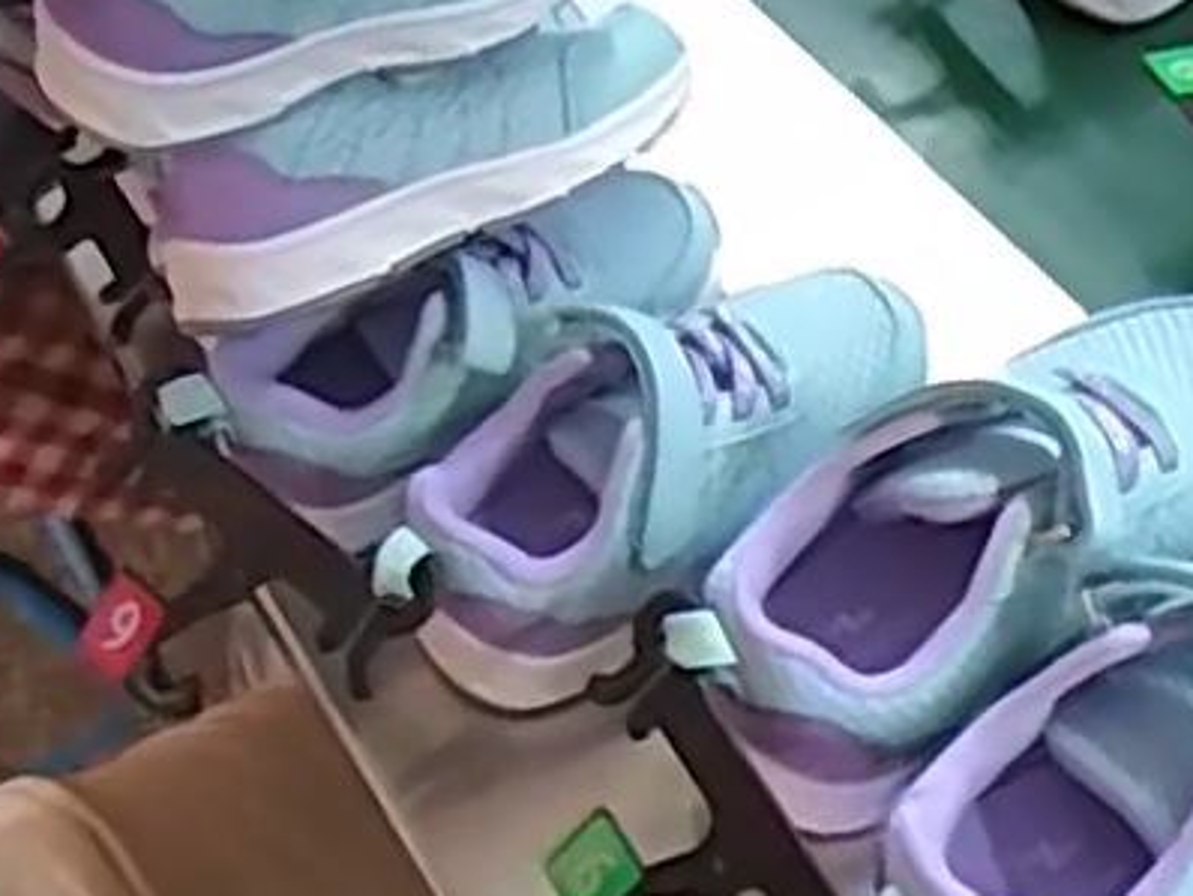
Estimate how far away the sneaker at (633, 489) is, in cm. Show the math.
Opposite edges: (431, 664), (858, 269)
Actual size across the view ~ 15.0 cm
Size in the image = sqrt((858 - 431)**2 + (664 - 269)**2) = 582 px
Focal length ~ 1800 px
Depth = focal length * actual size / size in the image = 1800 * 15.0 / 582 = 46.4 cm
